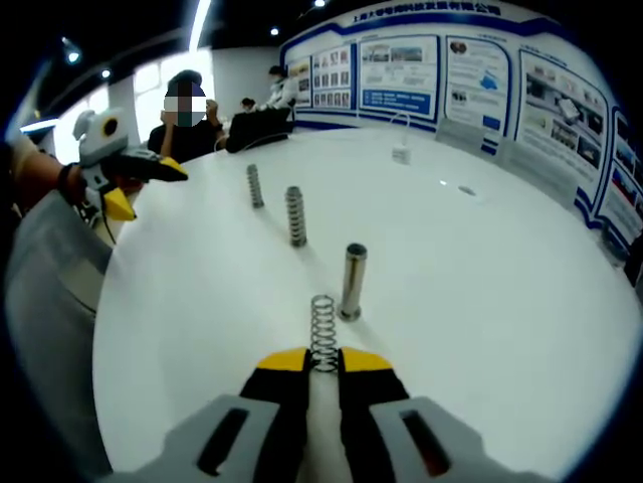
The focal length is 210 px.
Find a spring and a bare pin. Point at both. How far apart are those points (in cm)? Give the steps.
Spring: pixel (322, 330), depth ≈ 13.1 cm
Bare pin: pixel (351, 281), depth ≈ 11.6 cm
Offset in the image plane ≈ 3.9 cm
Depth offset = 13.1 - 11.6 = 1.5 cm
Distance = √(offset in the image plane² + depth offset²) = √(3.9² + 1.5²) = 4.2 cm
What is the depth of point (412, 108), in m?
1.78
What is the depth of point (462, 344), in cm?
11.5
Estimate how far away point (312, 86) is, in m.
2.85
